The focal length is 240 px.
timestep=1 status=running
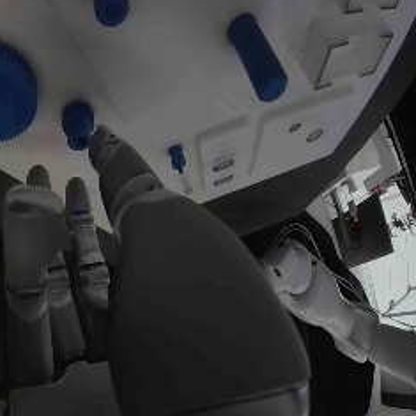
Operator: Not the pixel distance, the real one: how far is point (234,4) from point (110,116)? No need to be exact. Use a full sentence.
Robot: The distance separating point (234,4) and point (110,116) is roughly 10cm.
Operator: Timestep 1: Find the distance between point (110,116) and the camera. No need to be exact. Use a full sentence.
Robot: The range from the camera to point (110,116) is 15cm.
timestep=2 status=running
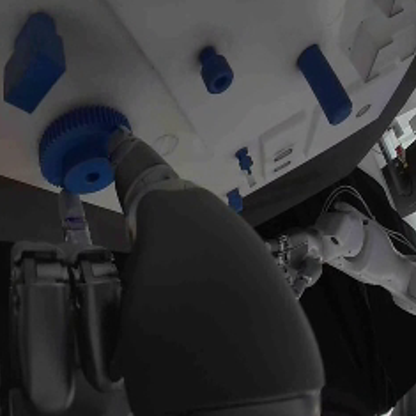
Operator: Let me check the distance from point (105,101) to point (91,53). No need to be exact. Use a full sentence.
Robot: Between point (105,101) and point (91,53), the distance is 3cm.
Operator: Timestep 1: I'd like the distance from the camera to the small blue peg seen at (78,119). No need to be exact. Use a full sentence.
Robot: The camera sees the small blue peg seen at (78,119) at a depth of 13cm.
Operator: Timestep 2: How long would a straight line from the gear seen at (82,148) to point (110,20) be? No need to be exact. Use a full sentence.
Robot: The estimated distance from point (110,20) to the gear seen at (82,148) is 6cm.
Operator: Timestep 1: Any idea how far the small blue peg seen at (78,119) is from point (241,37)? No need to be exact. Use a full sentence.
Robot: Going straight from the small blue peg seen at (78,119) to point (241,37) covers 10cm.
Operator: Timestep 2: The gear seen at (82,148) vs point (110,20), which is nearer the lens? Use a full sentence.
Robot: Of the gear seen at (82,148) and point (110,20), the lower depth value goes to point (110,20).
